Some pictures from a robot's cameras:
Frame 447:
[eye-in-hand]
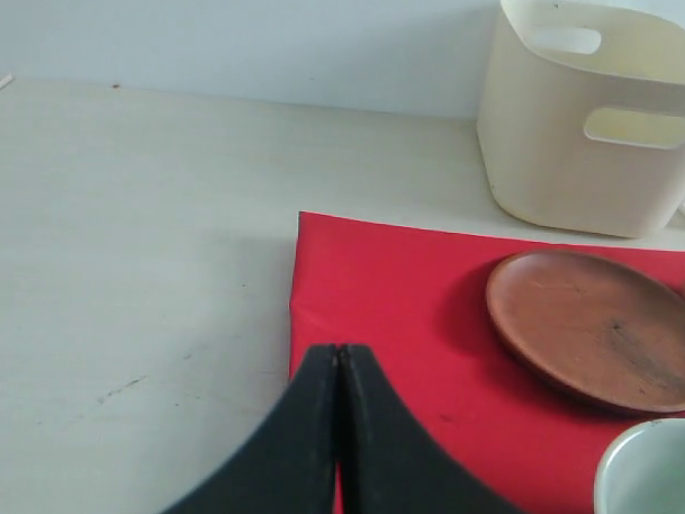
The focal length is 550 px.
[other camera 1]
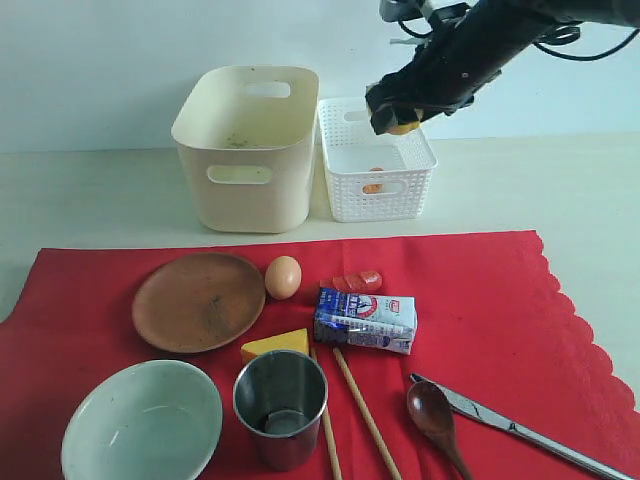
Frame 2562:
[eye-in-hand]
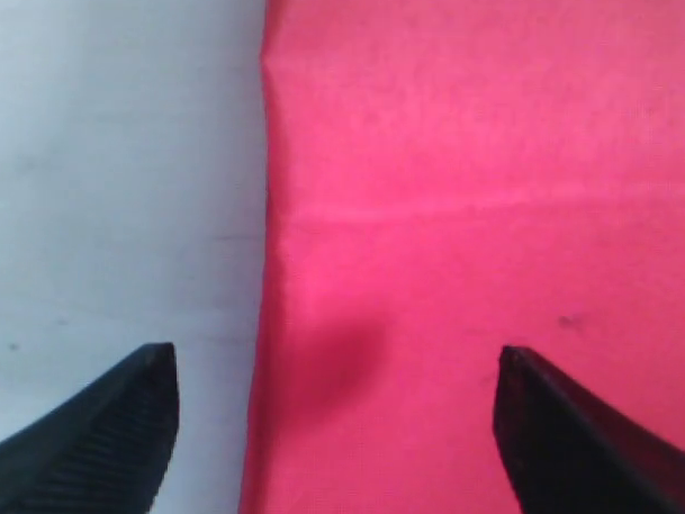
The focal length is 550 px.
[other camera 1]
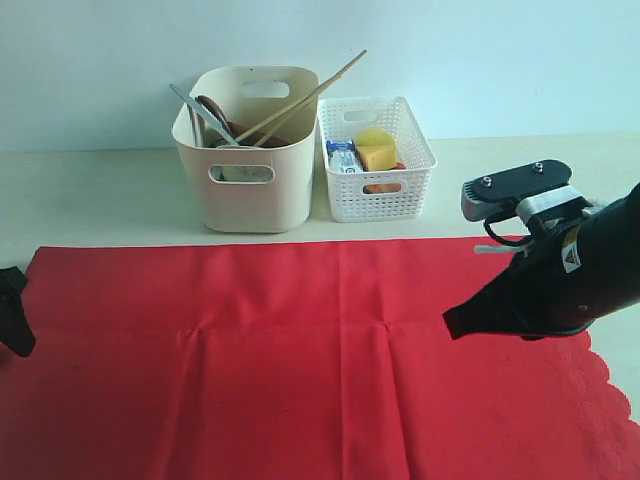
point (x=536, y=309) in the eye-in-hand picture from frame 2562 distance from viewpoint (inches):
6
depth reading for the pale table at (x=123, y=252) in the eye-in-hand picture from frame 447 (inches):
16
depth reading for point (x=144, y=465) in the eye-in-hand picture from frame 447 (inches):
11
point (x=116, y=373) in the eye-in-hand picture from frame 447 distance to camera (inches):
13
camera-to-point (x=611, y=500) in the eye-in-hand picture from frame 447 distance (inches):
10
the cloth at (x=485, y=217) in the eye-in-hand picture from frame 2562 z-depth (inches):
5
